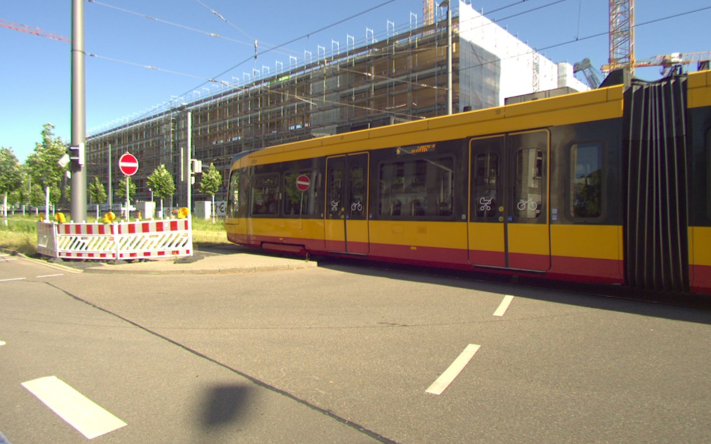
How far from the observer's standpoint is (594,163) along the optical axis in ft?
23.9

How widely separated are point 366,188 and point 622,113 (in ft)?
20.5

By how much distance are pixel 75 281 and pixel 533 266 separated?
9.08m

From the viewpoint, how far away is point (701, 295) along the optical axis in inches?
252

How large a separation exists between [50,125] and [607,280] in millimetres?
25739

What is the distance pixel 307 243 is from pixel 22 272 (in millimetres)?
6927

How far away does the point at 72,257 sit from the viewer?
1218 centimetres

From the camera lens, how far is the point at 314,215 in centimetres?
1197

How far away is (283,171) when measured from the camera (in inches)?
501

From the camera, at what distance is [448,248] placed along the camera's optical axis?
29.7 feet

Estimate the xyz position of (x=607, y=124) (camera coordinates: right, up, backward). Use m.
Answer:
(3.93, 1.48, -7.13)

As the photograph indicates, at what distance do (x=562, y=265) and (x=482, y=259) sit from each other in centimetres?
140

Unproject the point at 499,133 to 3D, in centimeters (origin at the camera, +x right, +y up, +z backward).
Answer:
(260, 157, -822)

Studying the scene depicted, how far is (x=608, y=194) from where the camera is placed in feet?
23.5

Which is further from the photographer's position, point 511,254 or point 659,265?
point 511,254

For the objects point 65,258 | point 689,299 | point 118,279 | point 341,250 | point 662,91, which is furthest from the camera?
point 65,258

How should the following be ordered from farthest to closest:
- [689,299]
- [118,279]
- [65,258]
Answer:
[65,258] > [118,279] > [689,299]

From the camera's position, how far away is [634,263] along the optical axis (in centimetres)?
682

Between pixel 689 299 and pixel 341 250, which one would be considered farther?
pixel 341 250

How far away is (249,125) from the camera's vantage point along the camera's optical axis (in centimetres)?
7285

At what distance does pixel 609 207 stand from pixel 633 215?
1.07ft

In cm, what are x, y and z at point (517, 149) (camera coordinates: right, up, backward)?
(287, 125, -807)

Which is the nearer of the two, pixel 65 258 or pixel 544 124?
pixel 544 124
